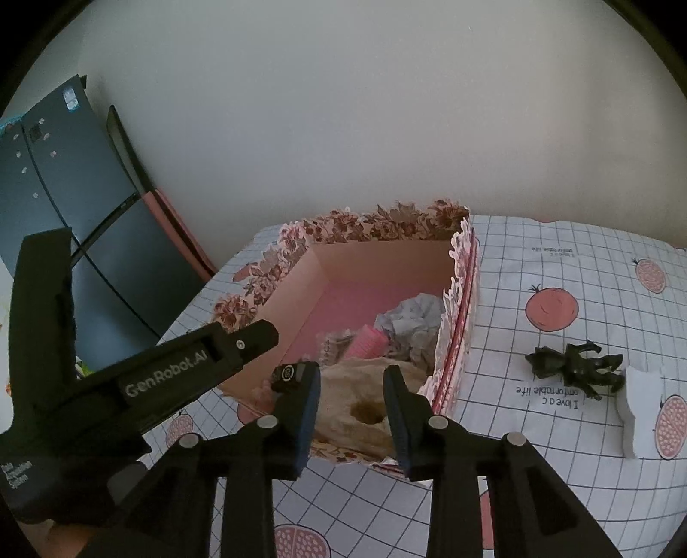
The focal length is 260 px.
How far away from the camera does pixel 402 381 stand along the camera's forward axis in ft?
0.34

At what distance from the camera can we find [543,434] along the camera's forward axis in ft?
0.52

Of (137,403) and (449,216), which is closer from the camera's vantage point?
(137,403)

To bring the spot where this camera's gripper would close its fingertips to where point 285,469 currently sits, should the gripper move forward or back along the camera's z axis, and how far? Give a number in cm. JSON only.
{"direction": "back", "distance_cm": 6.5}

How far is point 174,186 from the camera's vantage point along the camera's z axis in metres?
0.98

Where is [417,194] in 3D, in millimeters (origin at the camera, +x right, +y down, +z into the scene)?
(143, -222, 498)

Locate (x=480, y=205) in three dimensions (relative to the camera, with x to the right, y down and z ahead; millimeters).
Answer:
(254, -186, 437)

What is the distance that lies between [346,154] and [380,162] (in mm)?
80

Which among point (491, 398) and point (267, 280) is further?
point (267, 280)

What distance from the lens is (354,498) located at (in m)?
0.19

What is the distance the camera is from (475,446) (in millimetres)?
66

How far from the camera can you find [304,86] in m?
0.41

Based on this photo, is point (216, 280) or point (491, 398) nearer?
point (491, 398)

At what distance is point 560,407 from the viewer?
0.16m

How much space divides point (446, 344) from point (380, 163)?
0.46 metres

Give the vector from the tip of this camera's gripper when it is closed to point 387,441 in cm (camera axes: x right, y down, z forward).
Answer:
(2.1, 4.2, 0.5)

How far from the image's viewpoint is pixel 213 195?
34.66 inches

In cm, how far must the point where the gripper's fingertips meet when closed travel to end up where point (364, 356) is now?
9.2

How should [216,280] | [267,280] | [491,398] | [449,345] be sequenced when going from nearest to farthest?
[449,345] < [491,398] < [267,280] < [216,280]

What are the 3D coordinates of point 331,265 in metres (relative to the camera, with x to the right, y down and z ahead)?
(-0.023, -0.054, 0.379)

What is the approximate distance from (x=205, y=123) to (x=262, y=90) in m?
0.30

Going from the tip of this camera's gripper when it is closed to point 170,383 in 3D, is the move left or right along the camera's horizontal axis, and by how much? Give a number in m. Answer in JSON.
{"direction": "left", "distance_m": 0.056}

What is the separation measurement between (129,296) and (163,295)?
0.690ft

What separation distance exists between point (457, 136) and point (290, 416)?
47.9cm

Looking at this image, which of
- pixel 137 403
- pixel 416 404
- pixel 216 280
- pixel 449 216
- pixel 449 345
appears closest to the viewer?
pixel 137 403

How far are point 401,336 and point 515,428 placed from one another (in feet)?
0.44

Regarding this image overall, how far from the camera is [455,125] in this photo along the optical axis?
35.0 cm
